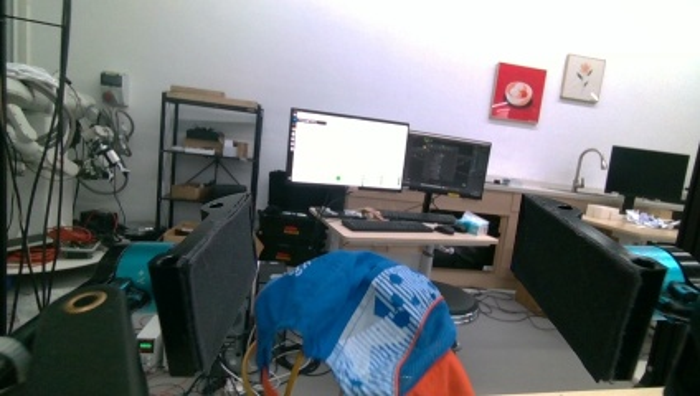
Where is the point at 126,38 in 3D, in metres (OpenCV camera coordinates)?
(-1.757, -1.248, 2.789)

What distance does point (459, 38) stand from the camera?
10.439 feet

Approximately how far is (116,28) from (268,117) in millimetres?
1325

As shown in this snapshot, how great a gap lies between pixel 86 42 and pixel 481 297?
3.605 meters

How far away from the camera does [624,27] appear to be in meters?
3.373

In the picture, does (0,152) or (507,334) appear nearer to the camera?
(0,152)

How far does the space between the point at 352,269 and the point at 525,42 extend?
12.195 feet

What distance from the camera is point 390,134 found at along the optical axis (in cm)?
183.1

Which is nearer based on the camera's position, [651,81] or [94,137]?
[94,137]

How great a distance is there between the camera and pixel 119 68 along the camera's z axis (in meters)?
2.808

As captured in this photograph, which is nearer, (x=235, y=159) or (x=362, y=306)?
(x=362, y=306)

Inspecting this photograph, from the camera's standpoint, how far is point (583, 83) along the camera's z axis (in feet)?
11.109

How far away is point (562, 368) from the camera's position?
1864 millimetres

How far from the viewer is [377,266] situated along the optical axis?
0.286 m

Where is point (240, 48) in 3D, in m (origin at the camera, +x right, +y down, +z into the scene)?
(-0.902, -1.223, 2.927)

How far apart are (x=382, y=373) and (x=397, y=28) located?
329.9 cm

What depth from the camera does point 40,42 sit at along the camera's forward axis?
8.858ft

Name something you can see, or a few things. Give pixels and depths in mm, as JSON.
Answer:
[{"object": "cap", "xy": [364, 329], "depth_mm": 252}]
